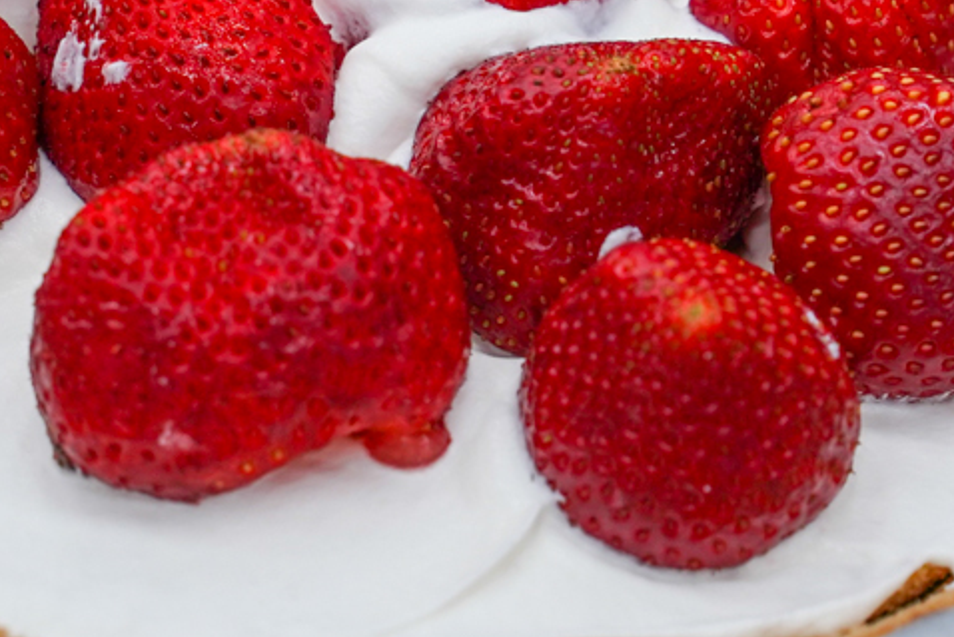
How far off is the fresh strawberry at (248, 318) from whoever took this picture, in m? 0.279
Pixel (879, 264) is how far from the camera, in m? 0.296
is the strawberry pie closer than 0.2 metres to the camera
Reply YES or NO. NO
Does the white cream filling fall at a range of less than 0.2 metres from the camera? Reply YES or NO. NO
